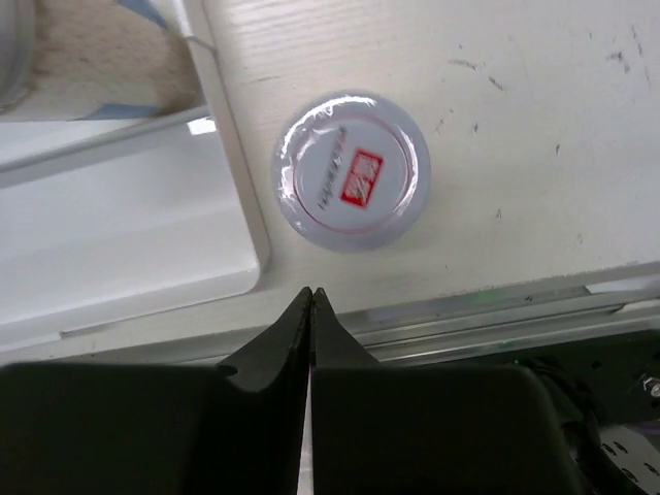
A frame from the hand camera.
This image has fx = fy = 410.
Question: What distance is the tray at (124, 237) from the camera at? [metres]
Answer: 0.262 metres

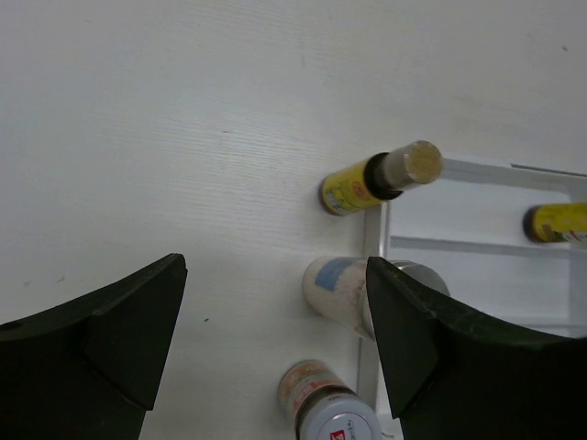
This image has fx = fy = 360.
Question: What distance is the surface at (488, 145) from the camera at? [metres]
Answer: 0.414 metres

